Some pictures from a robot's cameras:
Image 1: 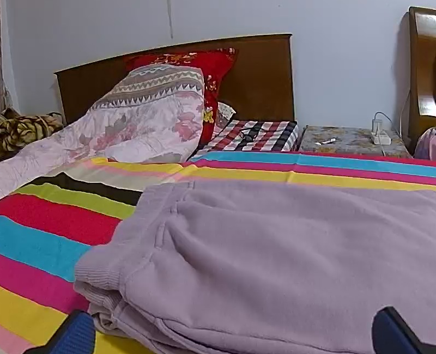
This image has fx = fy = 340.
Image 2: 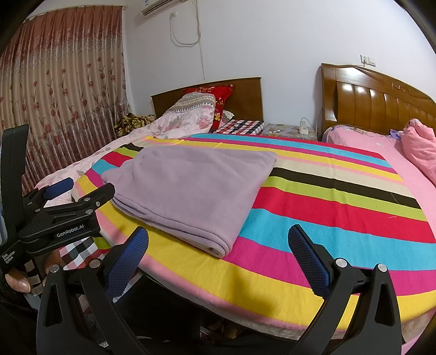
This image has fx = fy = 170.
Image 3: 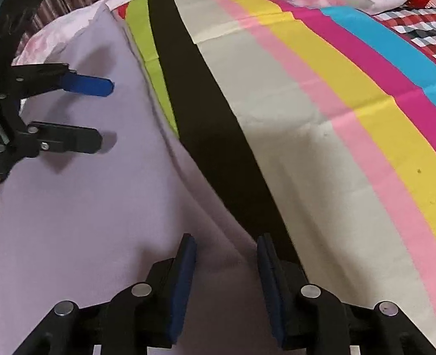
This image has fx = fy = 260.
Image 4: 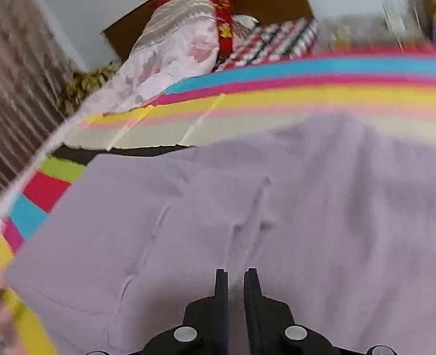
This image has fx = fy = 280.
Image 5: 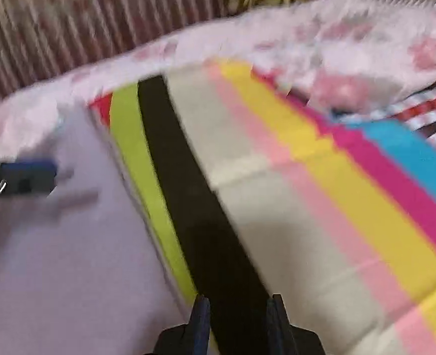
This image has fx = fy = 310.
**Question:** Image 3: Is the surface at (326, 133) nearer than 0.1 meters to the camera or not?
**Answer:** no

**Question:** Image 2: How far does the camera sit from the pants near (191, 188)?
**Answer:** approximately 0.26 meters

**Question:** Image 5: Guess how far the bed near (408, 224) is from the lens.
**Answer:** approximately 0.21 meters

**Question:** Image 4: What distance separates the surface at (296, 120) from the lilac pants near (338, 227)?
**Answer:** approximately 0.16 meters

